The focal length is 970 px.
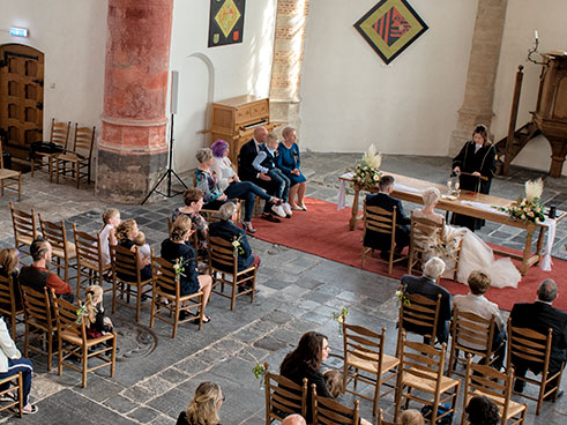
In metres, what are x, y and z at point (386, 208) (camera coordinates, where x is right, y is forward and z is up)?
(1.42, 14.04, 0.05)

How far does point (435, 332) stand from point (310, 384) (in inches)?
112

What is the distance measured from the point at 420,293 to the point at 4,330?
461 centimetres

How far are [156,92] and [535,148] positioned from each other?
28.7 ft

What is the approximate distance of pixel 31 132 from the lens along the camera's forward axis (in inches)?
726

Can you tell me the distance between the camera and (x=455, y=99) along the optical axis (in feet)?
70.4

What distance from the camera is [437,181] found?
19554 mm

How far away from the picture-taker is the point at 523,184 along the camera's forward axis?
787 inches

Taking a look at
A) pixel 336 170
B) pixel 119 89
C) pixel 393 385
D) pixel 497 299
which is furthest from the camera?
pixel 336 170

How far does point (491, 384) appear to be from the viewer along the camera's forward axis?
9.76 m

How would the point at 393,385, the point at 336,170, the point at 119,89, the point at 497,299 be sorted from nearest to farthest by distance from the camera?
the point at 393,385, the point at 497,299, the point at 119,89, the point at 336,170

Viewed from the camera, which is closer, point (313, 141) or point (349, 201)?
point (349, 201)

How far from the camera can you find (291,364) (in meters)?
8.70

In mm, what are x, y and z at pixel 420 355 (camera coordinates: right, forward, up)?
(1344, 9896, -1419)

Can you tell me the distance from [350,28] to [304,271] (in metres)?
8.75

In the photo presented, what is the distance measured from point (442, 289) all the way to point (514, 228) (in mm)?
6482

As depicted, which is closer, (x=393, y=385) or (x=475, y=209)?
(x=393, y=385)

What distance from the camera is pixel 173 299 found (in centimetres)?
1146

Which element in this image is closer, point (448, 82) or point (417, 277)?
point (417, 277)

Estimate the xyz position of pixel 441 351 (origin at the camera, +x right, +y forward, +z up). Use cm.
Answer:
(146, 934, -130)

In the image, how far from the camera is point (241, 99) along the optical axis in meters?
19.2

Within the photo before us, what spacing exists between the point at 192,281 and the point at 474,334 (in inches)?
126

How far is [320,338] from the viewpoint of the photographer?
8550mm
